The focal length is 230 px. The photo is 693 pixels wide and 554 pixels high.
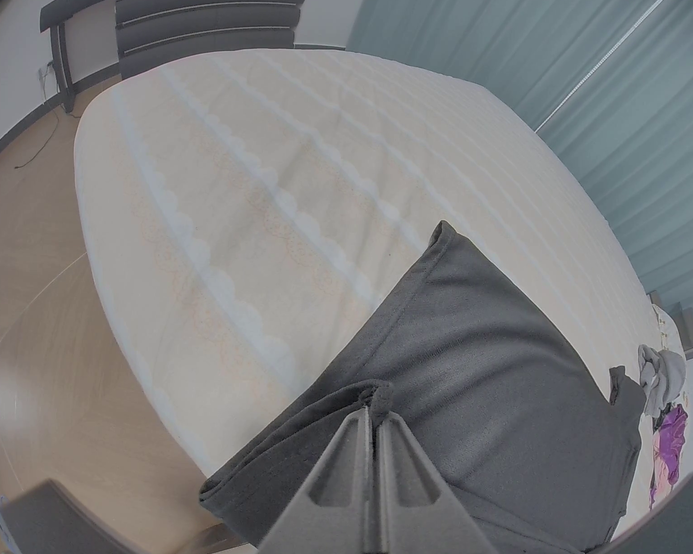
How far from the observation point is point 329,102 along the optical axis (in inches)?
10.99

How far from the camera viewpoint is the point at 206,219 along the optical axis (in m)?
0.158

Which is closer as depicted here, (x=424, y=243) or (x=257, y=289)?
(x=257, y=289)

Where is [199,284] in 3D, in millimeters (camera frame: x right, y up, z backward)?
(-94, -3, -139)

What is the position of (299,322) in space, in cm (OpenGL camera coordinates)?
(-3.0, -2.8, -14.6)

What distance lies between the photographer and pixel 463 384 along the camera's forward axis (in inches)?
5.73

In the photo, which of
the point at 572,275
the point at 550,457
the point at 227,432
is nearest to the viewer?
the point at 227,432

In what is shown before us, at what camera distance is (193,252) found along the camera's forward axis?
14.6 cm

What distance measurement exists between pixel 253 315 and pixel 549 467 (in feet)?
0.961

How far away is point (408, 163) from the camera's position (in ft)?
0.843

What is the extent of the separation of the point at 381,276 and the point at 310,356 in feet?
0.260

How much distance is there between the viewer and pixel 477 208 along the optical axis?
0.262m

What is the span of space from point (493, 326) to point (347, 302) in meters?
0.129

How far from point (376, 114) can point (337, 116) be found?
0.068 metres

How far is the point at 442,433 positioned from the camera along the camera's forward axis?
12.6 cm

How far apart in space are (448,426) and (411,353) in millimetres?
58

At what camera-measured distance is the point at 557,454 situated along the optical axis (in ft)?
0.441

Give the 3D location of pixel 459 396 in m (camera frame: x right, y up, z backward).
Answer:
(0.079, -0.084, -0.141)

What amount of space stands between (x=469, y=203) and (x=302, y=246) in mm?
215

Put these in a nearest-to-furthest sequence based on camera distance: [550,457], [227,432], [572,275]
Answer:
[227,432] → [550,457] → [572,275]

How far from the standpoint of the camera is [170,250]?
14.2 centimetres

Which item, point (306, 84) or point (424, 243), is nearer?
point (424, 243)

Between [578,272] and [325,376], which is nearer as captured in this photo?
[325,376]
